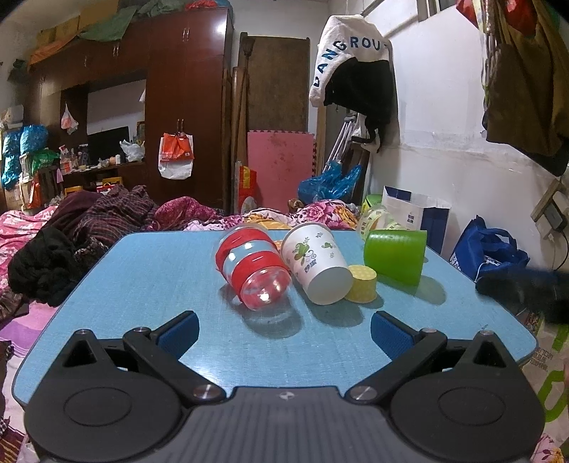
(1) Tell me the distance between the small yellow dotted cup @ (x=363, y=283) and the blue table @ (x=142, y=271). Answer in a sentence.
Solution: It's about 28.4 cm.
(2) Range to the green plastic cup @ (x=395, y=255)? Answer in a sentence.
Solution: Its depth is about 32.8 cm.
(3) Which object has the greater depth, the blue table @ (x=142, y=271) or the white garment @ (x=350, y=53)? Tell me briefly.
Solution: Looks like the white garment.
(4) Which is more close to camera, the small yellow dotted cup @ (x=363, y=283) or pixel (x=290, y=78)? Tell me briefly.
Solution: The small yellow dotted cup @ (x=363, y=283), I think.
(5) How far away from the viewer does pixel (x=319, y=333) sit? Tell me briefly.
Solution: Around 24.1 cm.
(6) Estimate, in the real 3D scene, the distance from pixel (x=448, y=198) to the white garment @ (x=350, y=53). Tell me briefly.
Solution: Approximately 87.0 cm.
